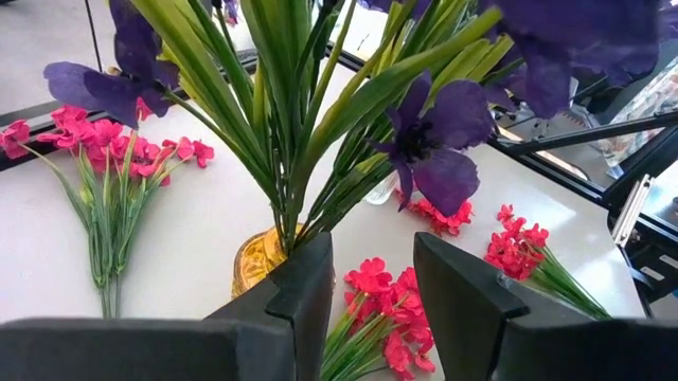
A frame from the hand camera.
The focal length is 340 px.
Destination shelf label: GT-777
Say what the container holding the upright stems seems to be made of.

It seems to be made of amber-colored glass or clear plastic.

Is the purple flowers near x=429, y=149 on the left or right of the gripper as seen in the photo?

right

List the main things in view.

Purple flowers, pinkish-red flowers, amber vase, white table, gripper fingers

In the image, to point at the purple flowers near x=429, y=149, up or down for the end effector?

Up from the camera's view.

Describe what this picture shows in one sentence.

A gripper's two dark fingers reach toward an amber vase of purple flowers on a white table, with bunches of pinkish-red flowers lying around it.

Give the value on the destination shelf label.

GT-777

